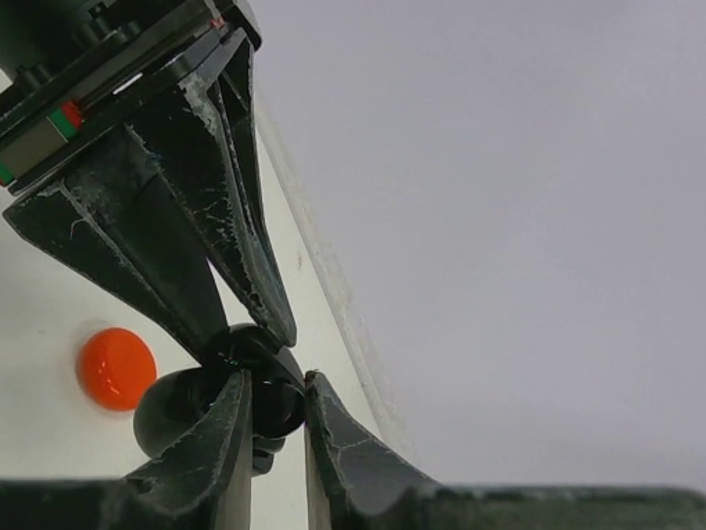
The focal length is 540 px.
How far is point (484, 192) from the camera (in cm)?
57.7
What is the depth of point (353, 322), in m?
0.66
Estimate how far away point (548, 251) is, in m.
0.56
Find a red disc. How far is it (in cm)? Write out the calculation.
Pixel: (115, 364)
Endpoints: (93, 400), (138, 336)
Size in pixels = sqrt((138 - 93)^2 + (400 - 336)^2) = 78 px
True size: about 4.5 cm
Distance = focal length * true size / size in pixels = 540 * 4.5 / 78 = 31.2 cm
